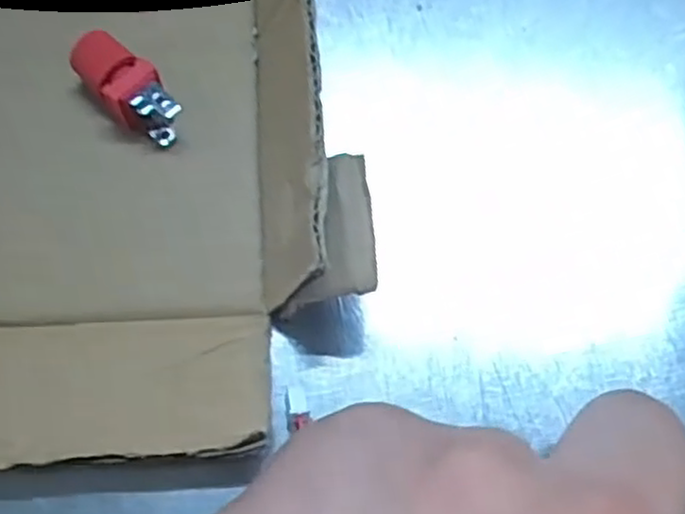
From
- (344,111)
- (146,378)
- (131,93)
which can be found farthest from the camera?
(344,111)

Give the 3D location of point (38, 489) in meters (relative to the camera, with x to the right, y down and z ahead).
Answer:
(-0.107, 0.082, 0.254)

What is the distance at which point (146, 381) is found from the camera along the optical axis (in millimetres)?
319

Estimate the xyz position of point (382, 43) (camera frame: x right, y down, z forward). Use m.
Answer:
(0.033, -0.180, 0.625)

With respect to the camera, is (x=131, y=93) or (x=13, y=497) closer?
(x=131, y=93)

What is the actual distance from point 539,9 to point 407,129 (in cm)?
14.6

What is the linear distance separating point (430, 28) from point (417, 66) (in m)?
0.033

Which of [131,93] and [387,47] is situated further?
[387,47]

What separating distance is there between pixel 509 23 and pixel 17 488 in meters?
0.540

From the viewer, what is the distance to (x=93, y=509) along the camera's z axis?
0.271 meters

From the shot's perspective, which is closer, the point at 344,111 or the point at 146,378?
the point at 146,378

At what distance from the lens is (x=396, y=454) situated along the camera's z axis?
122 mm

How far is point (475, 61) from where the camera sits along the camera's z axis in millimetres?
641

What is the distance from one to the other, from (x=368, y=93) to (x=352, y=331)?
0.467 m

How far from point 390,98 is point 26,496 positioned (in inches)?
18.58

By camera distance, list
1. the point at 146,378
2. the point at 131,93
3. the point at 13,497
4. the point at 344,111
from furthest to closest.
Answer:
1. the point at 344,111
2. the point at 146,378
3. the point at 13,497
4. the point at 131,93

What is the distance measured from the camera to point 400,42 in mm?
629

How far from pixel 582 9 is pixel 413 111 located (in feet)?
0.525

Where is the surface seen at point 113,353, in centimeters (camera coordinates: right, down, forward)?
(-9.7, 4.1, 30.7)

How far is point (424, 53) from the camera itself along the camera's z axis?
63.5cm

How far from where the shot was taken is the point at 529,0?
2.062 ft

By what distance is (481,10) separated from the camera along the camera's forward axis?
631 millimetres

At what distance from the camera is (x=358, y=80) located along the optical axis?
2.059 feet
